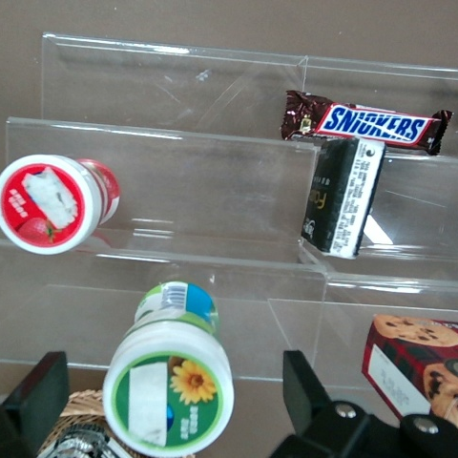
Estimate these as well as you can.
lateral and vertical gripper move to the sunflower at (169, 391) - 3 mm to the left, 12 mm down
